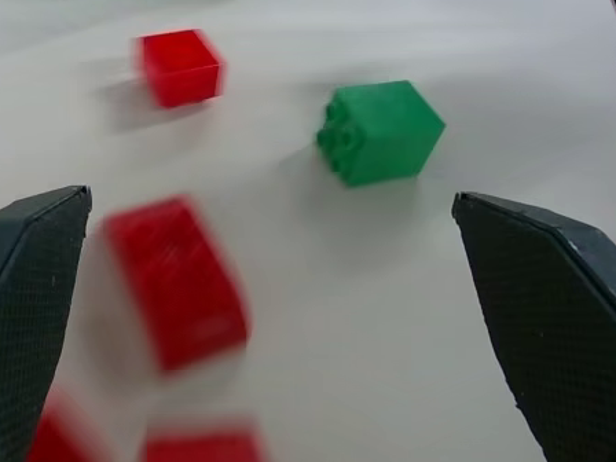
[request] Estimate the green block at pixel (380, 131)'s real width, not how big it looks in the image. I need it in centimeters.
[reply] 5.4 cm.
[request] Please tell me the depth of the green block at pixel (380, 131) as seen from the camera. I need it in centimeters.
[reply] 21.6 cm.
